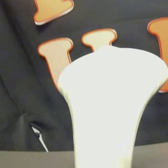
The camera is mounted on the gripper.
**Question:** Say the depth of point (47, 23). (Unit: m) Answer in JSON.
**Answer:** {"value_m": 0.784}

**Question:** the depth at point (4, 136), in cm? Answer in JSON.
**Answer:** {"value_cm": 84.4}

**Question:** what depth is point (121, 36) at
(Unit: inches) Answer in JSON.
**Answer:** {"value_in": 27.3}

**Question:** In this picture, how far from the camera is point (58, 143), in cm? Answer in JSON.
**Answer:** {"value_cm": 101.7}

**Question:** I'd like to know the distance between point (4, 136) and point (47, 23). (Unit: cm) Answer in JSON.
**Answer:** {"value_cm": 66.6}

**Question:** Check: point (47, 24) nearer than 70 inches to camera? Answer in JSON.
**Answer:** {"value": true}

